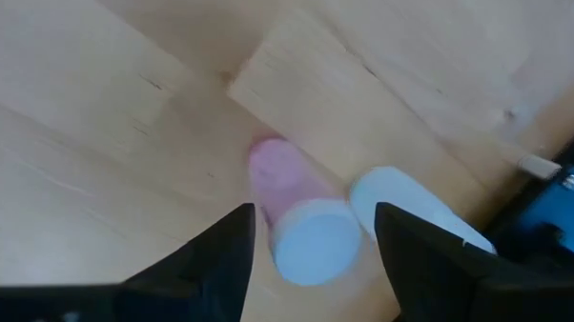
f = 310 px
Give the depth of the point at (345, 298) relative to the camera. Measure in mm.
196
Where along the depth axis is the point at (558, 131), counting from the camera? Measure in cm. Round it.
18
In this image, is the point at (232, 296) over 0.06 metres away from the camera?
Yes
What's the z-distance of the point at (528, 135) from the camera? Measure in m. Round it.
0.18
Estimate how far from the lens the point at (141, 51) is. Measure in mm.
110
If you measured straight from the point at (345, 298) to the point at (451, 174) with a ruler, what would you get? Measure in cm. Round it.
10
